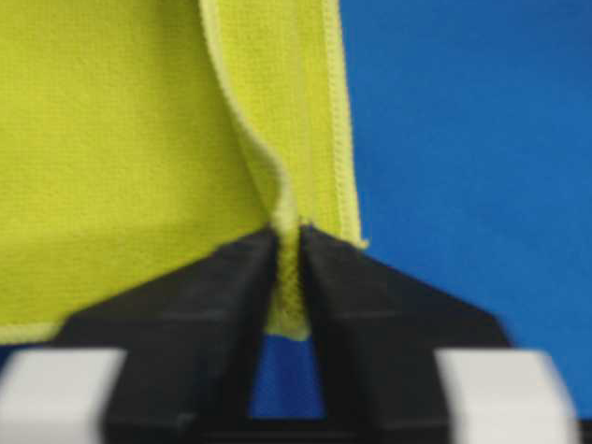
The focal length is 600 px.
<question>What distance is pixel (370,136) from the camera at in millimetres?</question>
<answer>188</answer>
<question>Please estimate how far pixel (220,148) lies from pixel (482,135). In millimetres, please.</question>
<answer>84</answer>
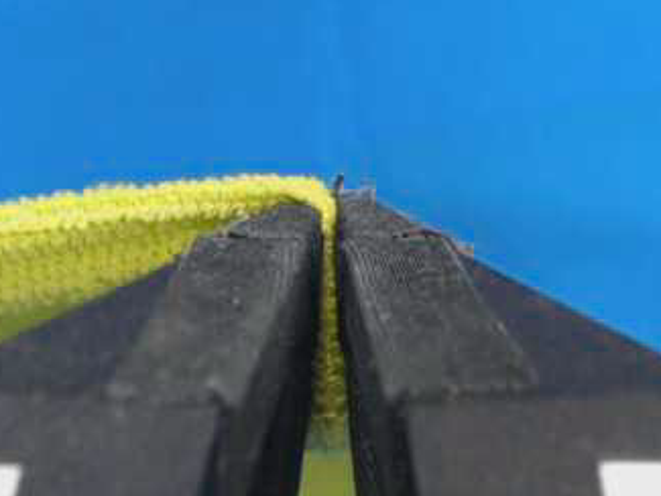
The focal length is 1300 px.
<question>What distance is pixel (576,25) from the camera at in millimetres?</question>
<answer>266</answer>
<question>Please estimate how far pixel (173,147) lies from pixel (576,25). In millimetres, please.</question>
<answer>87</answer>
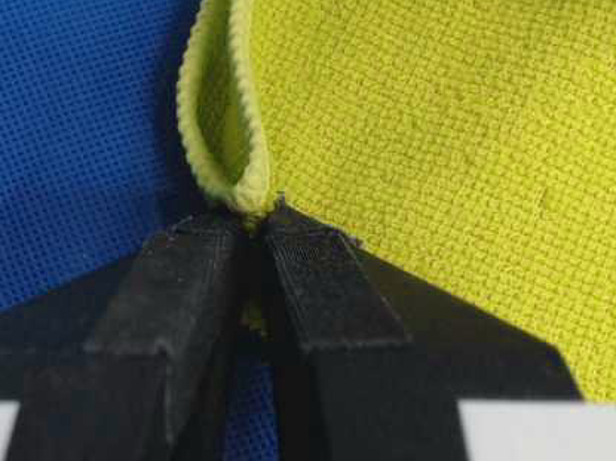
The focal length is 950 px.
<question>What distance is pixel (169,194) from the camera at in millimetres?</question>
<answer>153</answer>
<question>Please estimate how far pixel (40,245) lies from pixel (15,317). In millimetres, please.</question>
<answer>53</answer>
